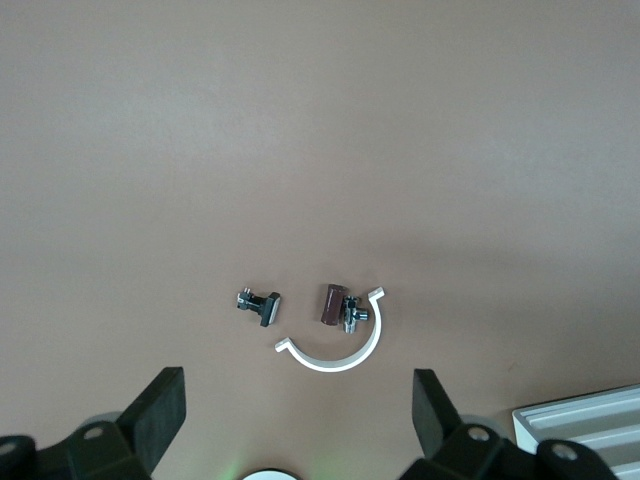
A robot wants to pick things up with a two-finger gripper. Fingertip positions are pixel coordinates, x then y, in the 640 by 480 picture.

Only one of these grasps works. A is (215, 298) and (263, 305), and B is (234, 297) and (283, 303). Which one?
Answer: B

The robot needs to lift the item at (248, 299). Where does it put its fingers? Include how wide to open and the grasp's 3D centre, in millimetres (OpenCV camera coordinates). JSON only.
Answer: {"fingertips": [[255, 325], [276, 286]], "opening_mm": 76, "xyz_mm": [-93, 100, 630]}

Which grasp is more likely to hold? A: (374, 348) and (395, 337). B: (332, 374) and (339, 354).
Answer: B

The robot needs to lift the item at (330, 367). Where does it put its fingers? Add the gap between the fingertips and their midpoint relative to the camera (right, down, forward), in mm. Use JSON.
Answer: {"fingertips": [[348, 345], [362, 368]], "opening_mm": 48, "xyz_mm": [54, 189, 650]}

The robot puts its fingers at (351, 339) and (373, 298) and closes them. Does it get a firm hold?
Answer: No

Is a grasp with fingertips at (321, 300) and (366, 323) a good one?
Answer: Yes

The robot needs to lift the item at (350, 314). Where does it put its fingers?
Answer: [[327, 327], [355, 291]]

